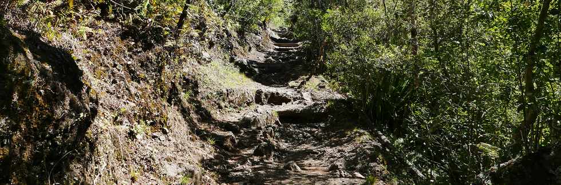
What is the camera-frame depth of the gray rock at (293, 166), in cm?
625.4
